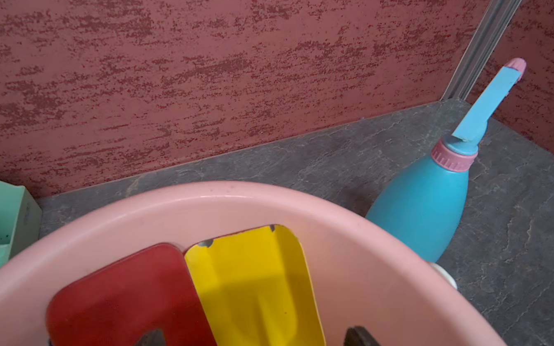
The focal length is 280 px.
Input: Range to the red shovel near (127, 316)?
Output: The red shovel near (127, 316) sits about 5.0 inches away.
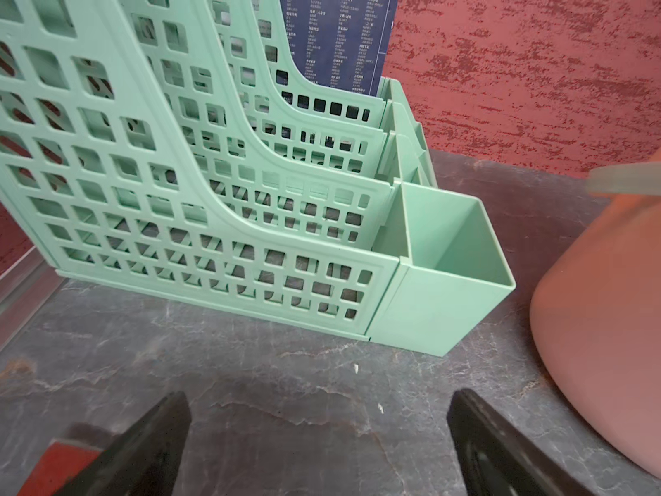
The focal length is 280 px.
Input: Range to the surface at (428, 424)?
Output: The surface at (428, 424) sits about 7.6 inches away.
